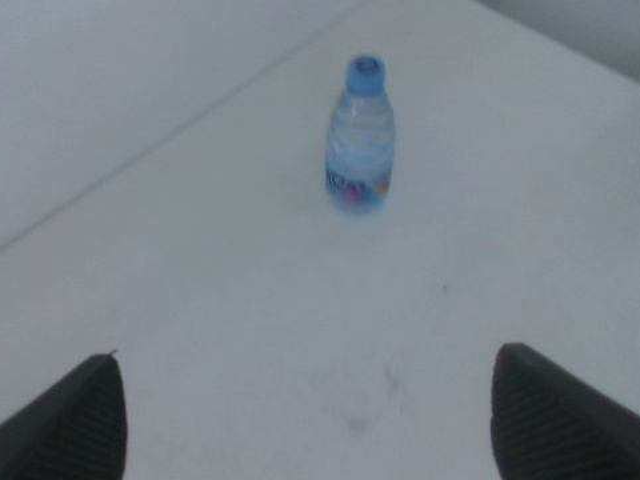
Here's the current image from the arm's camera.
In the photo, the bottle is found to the right of the gripper.
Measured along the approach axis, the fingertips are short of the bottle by 41.9 cm.
